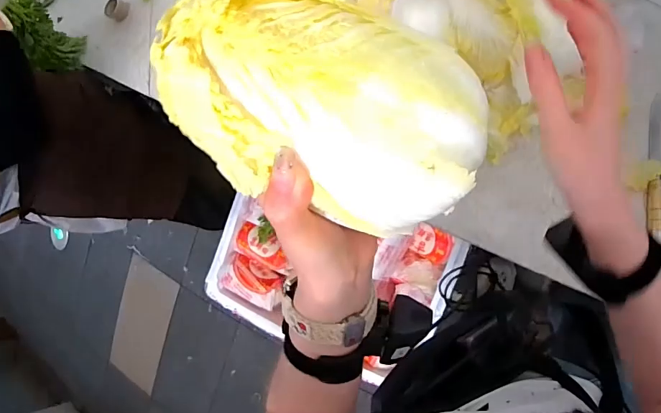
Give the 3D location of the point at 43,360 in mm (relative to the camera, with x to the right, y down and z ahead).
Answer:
(-1759, 955, 2154)

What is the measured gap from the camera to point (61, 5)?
878 millimetres

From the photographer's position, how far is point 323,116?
0.160 m

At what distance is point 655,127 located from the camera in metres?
0.466

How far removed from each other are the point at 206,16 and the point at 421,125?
0.094 metres

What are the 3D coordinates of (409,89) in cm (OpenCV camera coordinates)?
(3.0, -4.5, 16.4)

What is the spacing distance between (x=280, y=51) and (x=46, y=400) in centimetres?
291.4

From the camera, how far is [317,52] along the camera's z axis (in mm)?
154

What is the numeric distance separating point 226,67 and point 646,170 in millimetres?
534

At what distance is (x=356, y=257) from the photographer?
0.792 feet

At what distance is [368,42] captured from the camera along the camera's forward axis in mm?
161

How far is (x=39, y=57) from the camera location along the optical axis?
2.425 ft

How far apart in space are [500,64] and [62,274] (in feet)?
7.741

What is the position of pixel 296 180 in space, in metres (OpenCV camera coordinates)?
(-0.013, -0.010, 0.173)

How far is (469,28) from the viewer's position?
0.480 m

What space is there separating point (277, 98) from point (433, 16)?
1.279 ft

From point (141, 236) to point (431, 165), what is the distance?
1.889 m

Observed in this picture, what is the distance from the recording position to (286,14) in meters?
0.156
